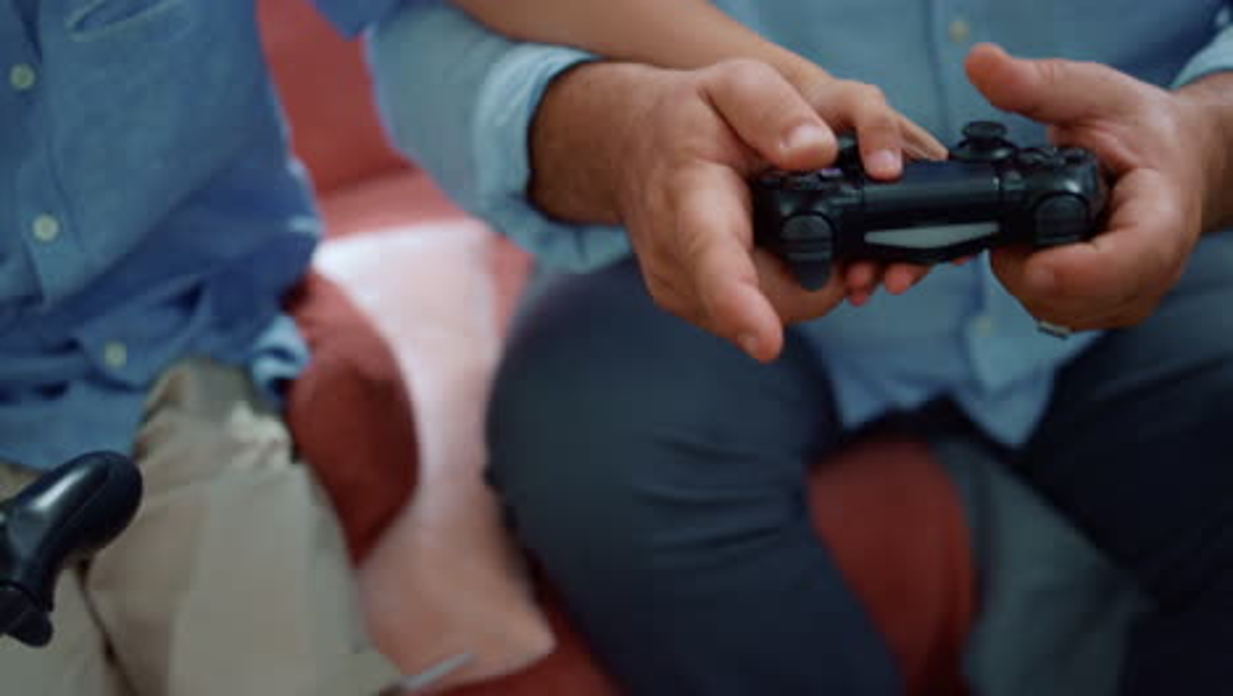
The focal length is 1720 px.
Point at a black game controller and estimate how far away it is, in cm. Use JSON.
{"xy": [931, 204], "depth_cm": 70.2}
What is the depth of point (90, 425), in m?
0.880
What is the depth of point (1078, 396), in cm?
96.5
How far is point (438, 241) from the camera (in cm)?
122.4
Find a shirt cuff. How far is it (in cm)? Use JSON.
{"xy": [515, 162], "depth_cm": 86.1}
